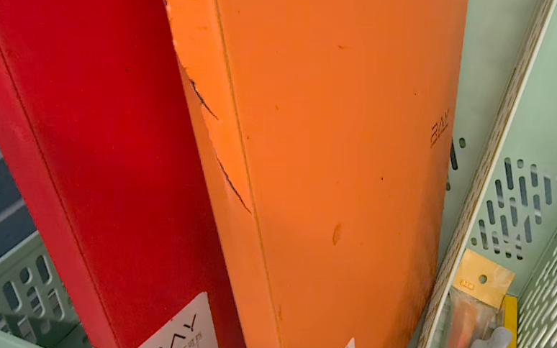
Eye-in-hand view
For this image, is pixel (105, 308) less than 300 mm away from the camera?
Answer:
Yep.
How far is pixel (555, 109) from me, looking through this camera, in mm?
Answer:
332
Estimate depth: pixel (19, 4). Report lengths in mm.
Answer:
189
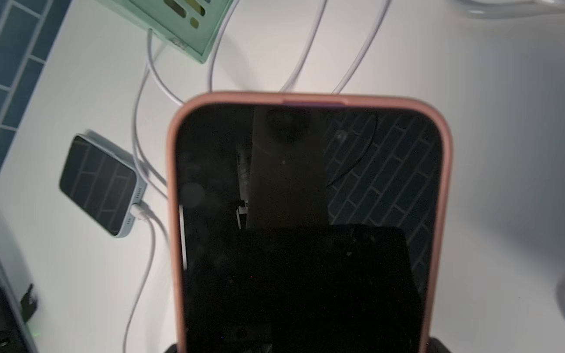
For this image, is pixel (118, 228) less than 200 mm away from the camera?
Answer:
Nope.
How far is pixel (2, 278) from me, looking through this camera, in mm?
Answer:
427
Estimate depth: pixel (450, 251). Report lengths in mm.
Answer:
174
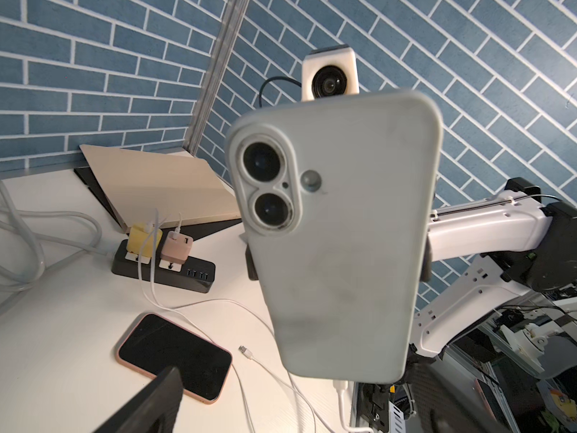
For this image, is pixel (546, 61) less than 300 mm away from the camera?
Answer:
Nope.
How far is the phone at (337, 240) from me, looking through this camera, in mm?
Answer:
102
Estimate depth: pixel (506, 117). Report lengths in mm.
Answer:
536
